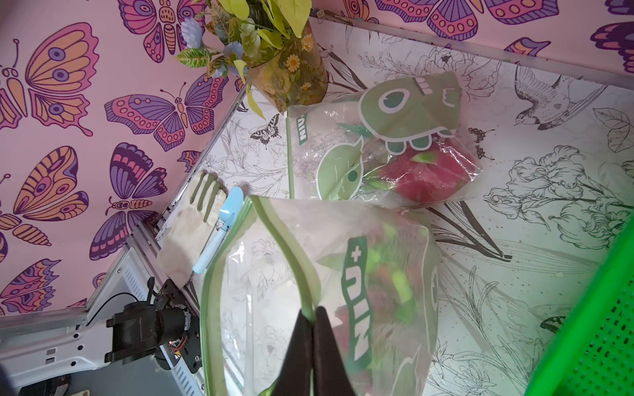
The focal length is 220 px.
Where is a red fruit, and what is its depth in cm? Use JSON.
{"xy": [428, 175], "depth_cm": 30.7}
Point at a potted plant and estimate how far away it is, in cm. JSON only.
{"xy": [269, 52], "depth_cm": 39.4}
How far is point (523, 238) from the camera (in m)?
0.318
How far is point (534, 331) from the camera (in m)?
0.291
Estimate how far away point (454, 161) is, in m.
0.292
